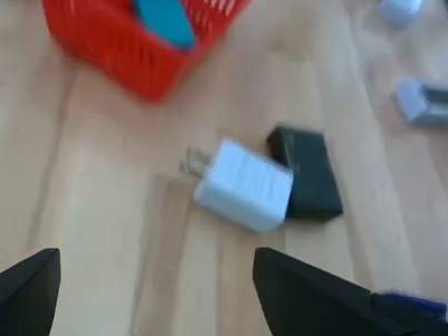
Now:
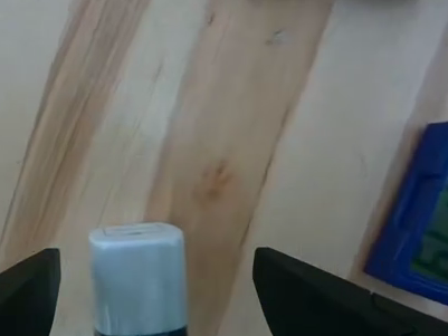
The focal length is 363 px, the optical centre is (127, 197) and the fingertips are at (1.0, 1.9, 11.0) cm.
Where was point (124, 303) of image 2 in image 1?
out of view
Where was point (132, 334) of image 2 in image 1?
out of view
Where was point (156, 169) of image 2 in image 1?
out of view
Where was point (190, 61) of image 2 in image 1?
[217, 287]
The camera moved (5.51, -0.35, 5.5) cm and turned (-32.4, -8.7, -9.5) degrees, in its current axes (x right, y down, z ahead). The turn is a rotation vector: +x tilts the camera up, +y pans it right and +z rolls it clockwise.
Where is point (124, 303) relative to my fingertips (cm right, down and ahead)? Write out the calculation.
Same point in image 1: out of view, so can't triangulate
Estimated depth: about 10.0 cm
Right of the camera = (x - centre x) * depth / focal length = (124 - 127) * 10.0 / 363 = -0.1 cm
Down from the camera = (y - centre y) * depth / focal length = (303 - 197) * 10.0 / 363 = 2.9 cm
Offset = (right, down, depth) - fingertips = (-0.1, 2.9, 10.0) - (1.0, 1.9, 11.0) = (-1.1, 1.0, -1.0) cm
Between the fingers? yes
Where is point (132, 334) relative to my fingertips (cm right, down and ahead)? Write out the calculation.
Same point in image 1: out of view, so can't triangulate
Estimated depth: about 10.0 cm
Right of the camera = (x - centre x) * depth / focal length = (132 - 127) * 10.0 / 363 = 0.1 cm
Down from the camera = (y - centre y) * depth / focal length = (334 - 197) * 10.0 / 363 = 3.8 cm
Offset = (right, down, depth) - fingertips = (0.1, 3.8, 10.0) - (1.0, 1.9, 11.0) = (-0.9, 1.9, -1.0) cm
Between the fingers? maybe
